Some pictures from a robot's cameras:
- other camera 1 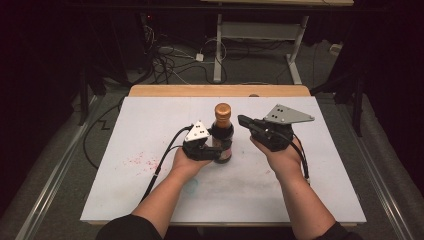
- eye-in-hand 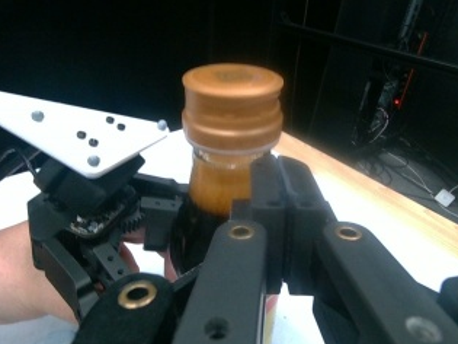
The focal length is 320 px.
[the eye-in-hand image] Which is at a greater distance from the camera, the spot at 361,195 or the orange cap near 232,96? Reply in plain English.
The spot at 361,195 is farther.
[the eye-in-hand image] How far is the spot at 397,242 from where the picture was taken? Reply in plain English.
14.9 in.
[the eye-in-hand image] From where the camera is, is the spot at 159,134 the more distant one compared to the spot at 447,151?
no
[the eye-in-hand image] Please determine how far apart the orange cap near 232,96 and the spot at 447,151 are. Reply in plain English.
The distance is about 72.8 in.
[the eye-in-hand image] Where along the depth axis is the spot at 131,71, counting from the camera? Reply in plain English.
Its depth is about 41.9 in.
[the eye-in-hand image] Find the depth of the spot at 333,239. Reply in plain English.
Somewhere near 2.6 in.
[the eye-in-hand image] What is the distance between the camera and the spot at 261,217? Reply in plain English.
I'd say 3.2 in.
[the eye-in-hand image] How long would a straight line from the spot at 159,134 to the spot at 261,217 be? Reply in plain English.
It's about 4.4 in.
